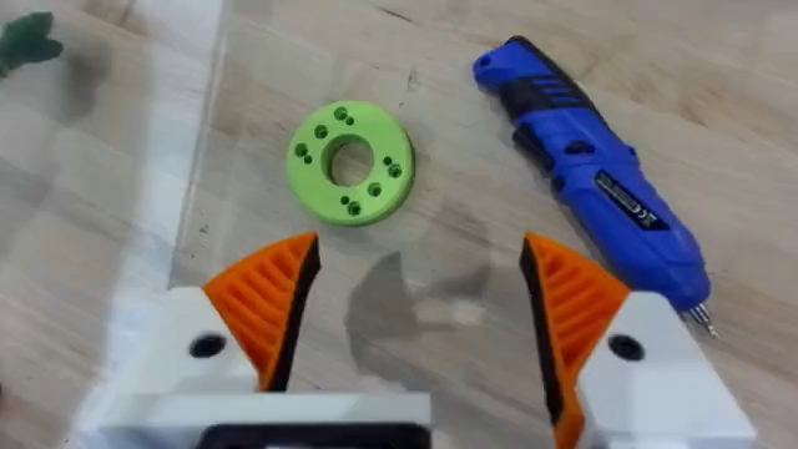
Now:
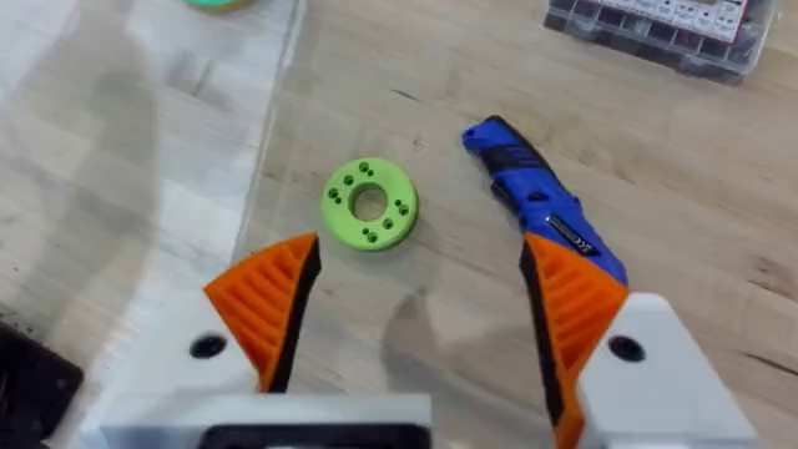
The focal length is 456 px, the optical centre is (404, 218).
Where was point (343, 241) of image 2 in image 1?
[317, 214]
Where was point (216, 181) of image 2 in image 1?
[153, 138]
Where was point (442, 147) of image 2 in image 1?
[445, 85]
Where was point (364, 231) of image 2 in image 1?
[344, 200]
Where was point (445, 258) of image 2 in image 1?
[452, 233]
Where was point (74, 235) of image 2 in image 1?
out of view
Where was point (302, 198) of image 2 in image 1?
[263, 158]
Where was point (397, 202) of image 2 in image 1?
[386, 160]
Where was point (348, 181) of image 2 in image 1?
[321, 133]
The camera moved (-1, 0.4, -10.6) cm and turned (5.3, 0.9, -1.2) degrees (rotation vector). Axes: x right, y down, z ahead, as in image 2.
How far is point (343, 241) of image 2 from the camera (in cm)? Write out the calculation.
In image 1: (317, 214)
Lens distortion: small
With the camera's turn undone = (317, 214) rotated by (-5.3, -0.9, 1.2) degrees = (309, 254)
Shift in x = 309 − 343 = -34 px
Pixels from centre = 309 − 404 = -95 px
Depth = (focal length × move right − pixels from centre × move ahead) ÷ shift = (456 × (-1) − (-95) × (-10.6)) ÷ (-34) = (-456 − 1007) ÷ (-34) = -1463 ÷ (-34) = 43.0 cm
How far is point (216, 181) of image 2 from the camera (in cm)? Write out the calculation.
In image 1: (153, 138)
Lens distortion: small
With the camera's turn undone = (153, 138) rotated by (-5.3, -0.9, 1.2) degrees = (148, 175)
Shift in x = 148 − 216 = -68 px
Pixels from centre = 148 − 404 = -256 px
Depth = (focal length × move right − pixels from centre × move ahead) ÷ shift = (456 × (-1) − (-256) × (-10.6)) ÷ (-68) = (-456 − 2713.6) ÷ (-68) = -3169.6 ÷ (-68) = 46.6 cm
